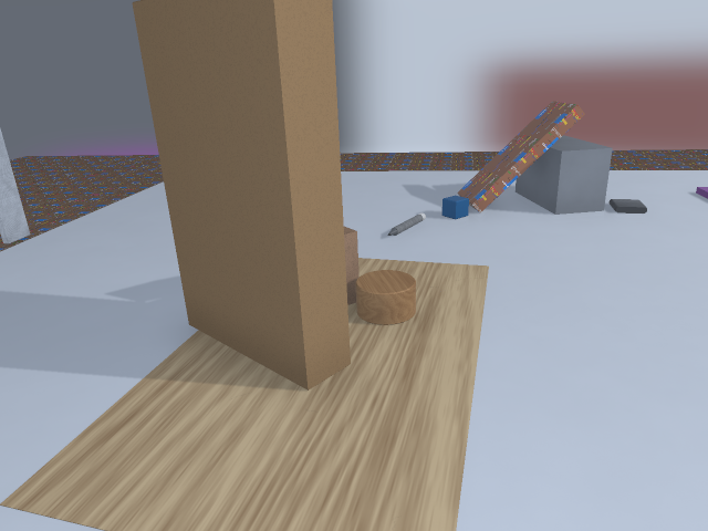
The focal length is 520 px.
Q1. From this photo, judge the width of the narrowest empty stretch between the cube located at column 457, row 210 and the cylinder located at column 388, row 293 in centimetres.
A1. 25.5

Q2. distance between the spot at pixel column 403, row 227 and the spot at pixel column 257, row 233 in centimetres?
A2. 33.5

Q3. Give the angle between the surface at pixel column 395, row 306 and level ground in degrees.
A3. 90

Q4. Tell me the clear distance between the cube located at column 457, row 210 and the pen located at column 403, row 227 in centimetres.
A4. 3.0

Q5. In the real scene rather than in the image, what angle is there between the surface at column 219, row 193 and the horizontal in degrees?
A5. 90

